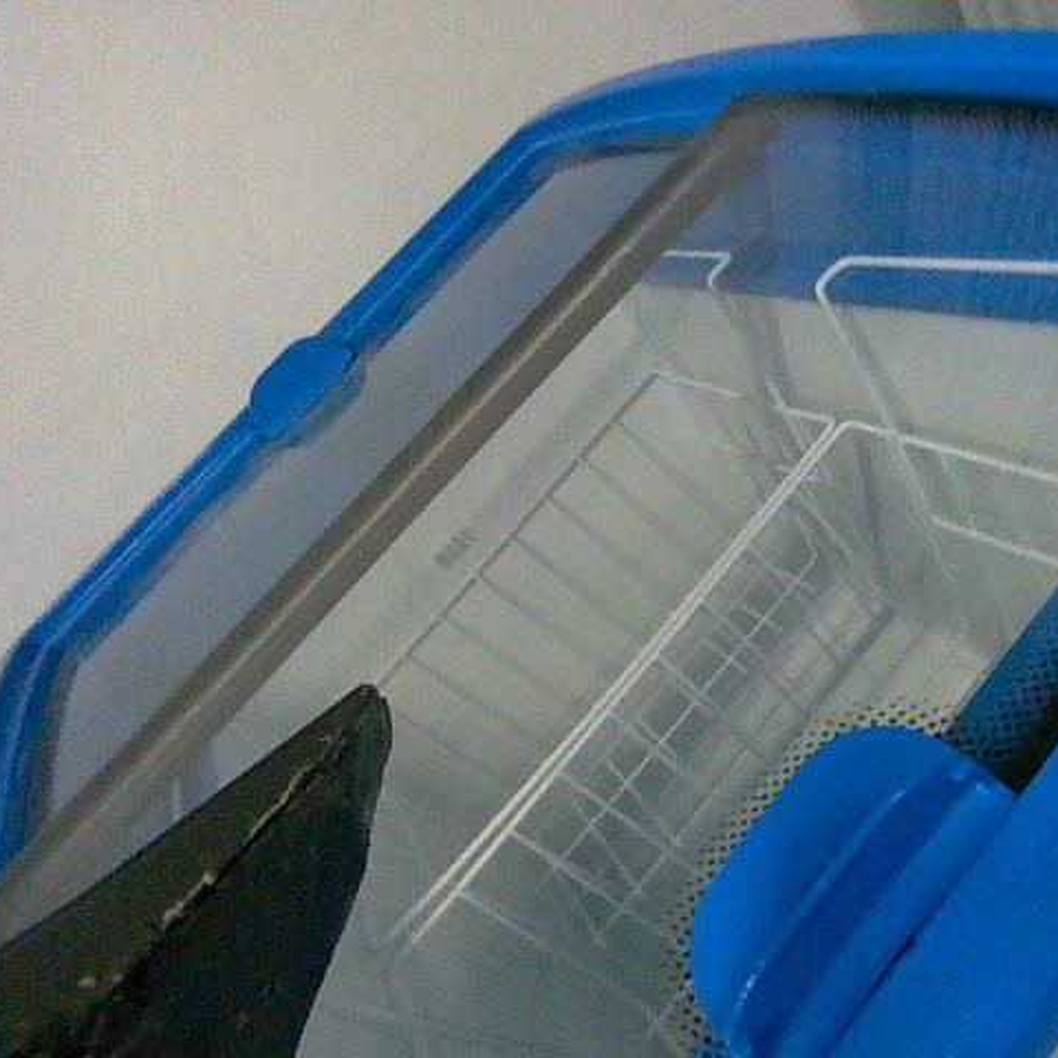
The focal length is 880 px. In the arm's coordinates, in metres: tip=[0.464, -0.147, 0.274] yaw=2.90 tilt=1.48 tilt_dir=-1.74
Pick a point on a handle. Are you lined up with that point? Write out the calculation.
Handle: at (836, 884)
Going straight down, the gripper lands at: (1043, 1046)
Error right in the image ~ -0.023 m
Error up in the image ~ 0.027 m
Image right, in the arm's axes = (cos(yaw), sin(yaw)) = (cos(2.90), sin(2.90)) = (-0.971, 0.239)
Image up, in the arm's axes = (-sin(yaw), cos(yaw)) = (-0.239, -0.971)
Move = error right * image right + error up * image up = -0.023 * (-0.971, 0.239) + 0.027 * (-0.239, -0.971) = (0.016, -0.032) m
New position = tip + move = (0.464, -0.147) + (0.016, -0.032) = (0.480, -0.179) m
Length of the move = sqrt(0.016**2 + (-0.032)**2) = 0.036 m
Lined up (within 0.02 m)? 0.036 >= 0.02, so no
